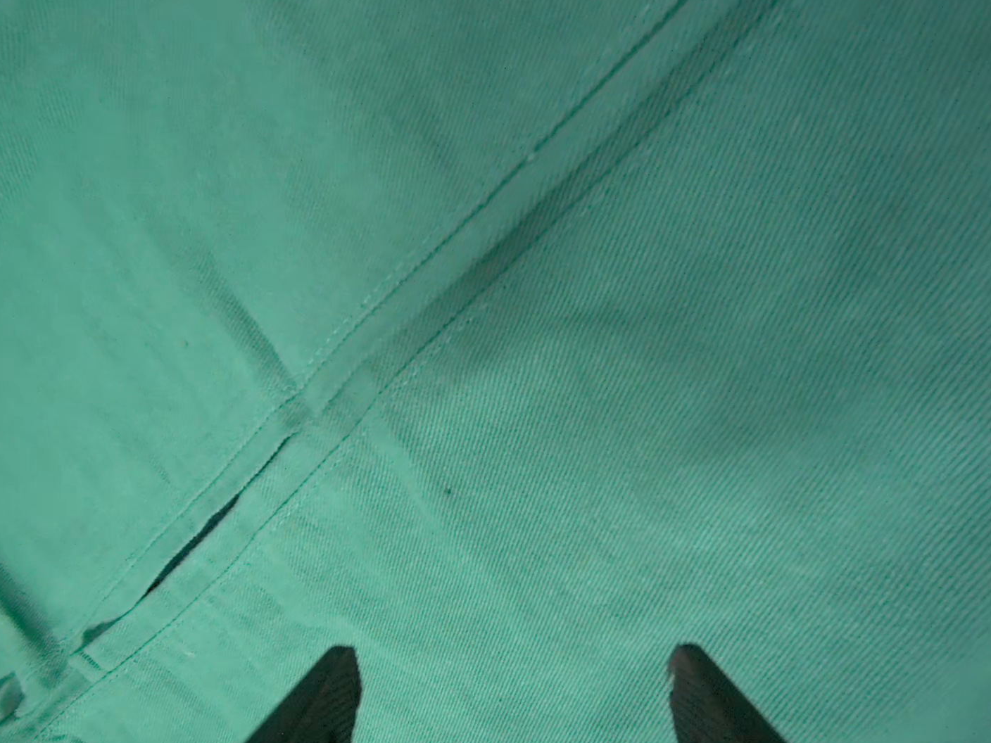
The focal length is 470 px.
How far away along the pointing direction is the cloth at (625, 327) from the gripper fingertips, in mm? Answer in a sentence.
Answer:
The remaining forward travel before the fingers are even with the cloth is 60 mm.
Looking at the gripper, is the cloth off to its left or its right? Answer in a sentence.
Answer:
With respect to the fingers, the cloth is located on the right.
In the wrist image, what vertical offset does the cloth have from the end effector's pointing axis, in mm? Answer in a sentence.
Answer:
In the gripper's frame, the cloth sits relative to its pointing line, up or down, at 51 mm up.
